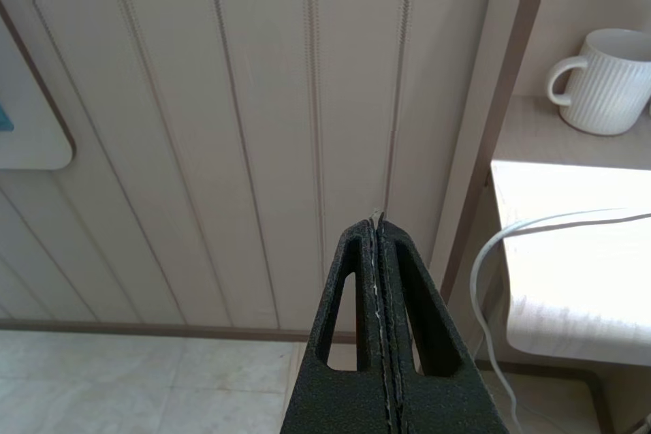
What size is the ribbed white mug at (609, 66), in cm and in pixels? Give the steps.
Real size: about 12.5 cm
Endpoints: (575, 127), (629, 31)
Size in pixels = sqrt((629 - 575)^2 + (127 - 31)^2) = 110 px
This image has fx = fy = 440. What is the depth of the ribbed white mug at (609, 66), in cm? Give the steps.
Distance = focal length * real size / size in pixels = 440 * 12.5 / 110 = 50.0 cm
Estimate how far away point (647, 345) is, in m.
0.385
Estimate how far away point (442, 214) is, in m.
0.746
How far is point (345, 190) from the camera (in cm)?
79.6
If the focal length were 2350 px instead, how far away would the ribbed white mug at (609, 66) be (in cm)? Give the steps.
Distance = focal length * real size / size in pixels = 2350 * 12.5 / 110 = 267.0 cm
